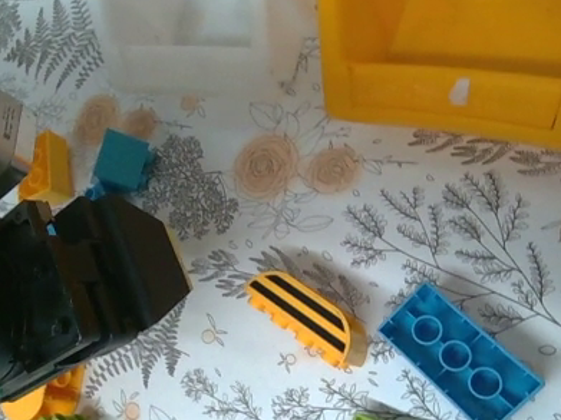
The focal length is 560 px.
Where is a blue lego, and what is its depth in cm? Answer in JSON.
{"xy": [484, 380], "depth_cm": 23.2}
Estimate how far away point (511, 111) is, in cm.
23.3
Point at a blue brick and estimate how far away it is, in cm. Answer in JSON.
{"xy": [124, 159], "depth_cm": 35.5}
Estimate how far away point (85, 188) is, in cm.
39.5
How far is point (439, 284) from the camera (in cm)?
26.8
